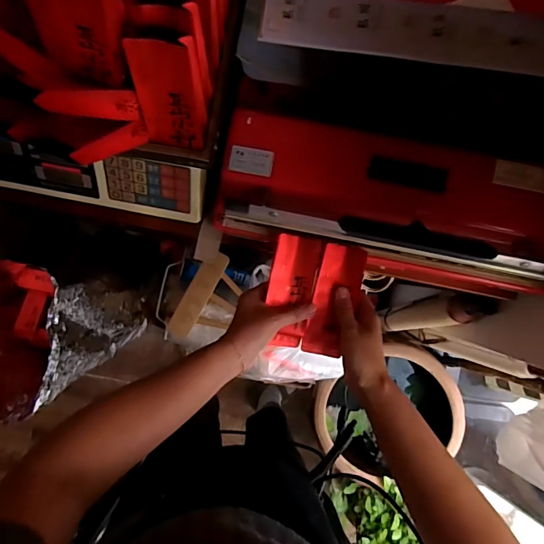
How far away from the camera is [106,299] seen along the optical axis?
3.162ft

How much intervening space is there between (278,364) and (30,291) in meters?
0.721

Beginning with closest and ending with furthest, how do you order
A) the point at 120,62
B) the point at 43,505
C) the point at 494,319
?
1. the point at 43,505
2. the point at 120,62
3. the point at 494,319

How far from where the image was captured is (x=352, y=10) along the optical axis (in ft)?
1.334

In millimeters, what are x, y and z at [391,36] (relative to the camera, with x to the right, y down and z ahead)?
(116, -229, 401)

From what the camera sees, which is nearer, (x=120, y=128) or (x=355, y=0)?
(x=120, y=128)

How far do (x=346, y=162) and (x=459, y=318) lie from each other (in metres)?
0.381

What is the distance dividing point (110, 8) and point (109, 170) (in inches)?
9.97

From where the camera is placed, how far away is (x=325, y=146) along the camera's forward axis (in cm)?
50.1

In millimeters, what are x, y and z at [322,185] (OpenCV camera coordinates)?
(60, -104, 494)

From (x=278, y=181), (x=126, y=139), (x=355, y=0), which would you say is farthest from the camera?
(x=278, y=181)

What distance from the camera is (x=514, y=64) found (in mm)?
411

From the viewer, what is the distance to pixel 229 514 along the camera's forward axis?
1.266 ft

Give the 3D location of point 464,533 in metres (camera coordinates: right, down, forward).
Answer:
(0.164, 0.223, 0.363)

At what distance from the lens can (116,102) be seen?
0.344m

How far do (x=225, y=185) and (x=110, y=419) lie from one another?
279 mm

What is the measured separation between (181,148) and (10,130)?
149mm

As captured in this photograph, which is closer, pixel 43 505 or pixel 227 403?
pixel 43 505

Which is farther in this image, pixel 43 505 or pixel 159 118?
pixel 159 118

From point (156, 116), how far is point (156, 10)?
87 millimetres

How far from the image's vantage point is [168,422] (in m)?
0.403

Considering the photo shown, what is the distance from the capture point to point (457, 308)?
2.332 feet

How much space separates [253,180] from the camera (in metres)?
0.483
